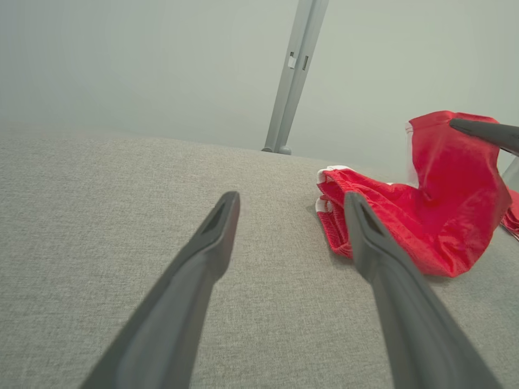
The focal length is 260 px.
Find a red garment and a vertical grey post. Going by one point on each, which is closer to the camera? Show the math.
Red garment: pixel (441, 218), depth ≈ 31.2 cm
Vertical grey post: pixel (290, 82), depth ≈ 70.5 cm
Compare the depths: 31.2 < 70.5
Closer: red garment
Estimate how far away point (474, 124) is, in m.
0.282
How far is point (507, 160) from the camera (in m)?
1.022
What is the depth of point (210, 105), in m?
0.686
